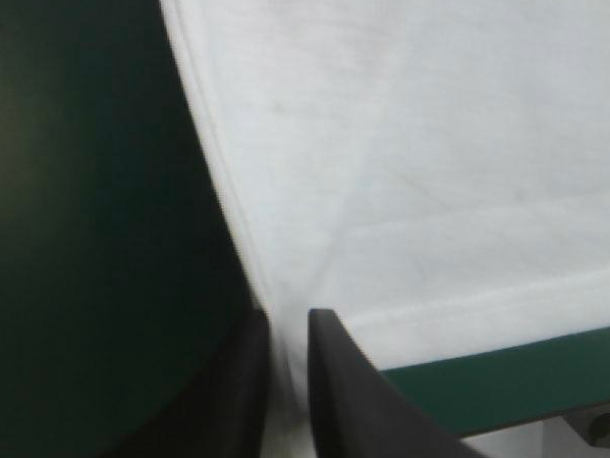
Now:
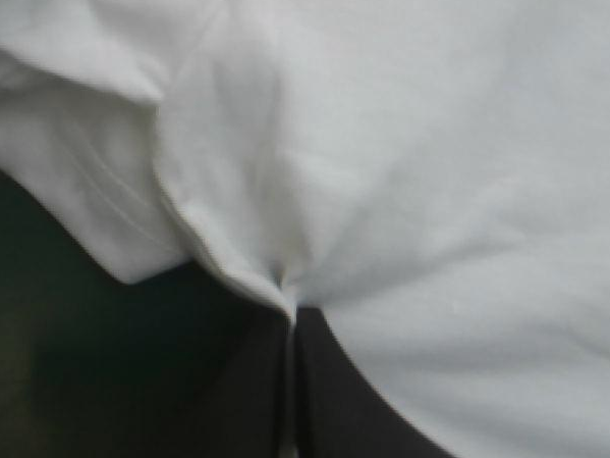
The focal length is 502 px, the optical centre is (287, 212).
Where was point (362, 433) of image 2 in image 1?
on the gripper
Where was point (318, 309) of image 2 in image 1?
moved
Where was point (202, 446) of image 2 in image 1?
on the gripper
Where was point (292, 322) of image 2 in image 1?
on the gripper
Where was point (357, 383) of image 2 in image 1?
on the gripper
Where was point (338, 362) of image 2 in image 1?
on the gripper
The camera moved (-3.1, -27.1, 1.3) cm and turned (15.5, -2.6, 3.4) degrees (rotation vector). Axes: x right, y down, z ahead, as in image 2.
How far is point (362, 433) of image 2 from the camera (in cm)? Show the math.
Same point in image 1: it moves with the camera, so can't triangulate
Depth by eye ~ 6.9 cm
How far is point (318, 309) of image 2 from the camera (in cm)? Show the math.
Same point in image 1: it moved, so can't triangulate
Depth by eye ~ 11.5 cm
